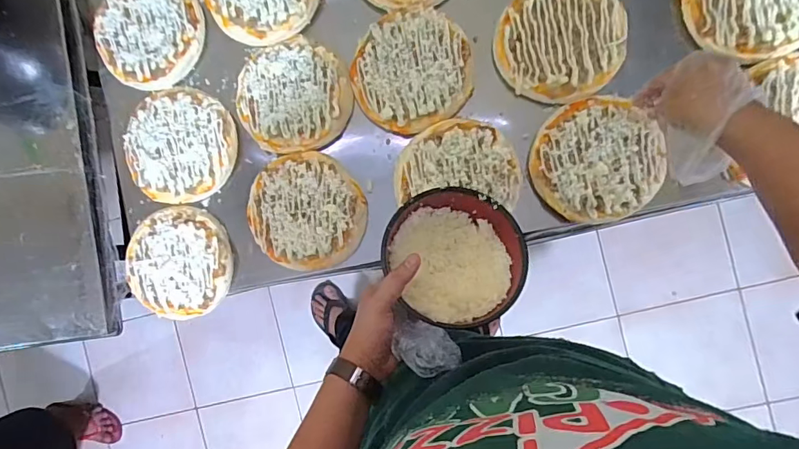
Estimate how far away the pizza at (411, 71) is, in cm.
59.2
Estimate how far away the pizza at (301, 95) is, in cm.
60.8
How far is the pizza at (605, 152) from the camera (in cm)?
56.3
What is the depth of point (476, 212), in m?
0.47
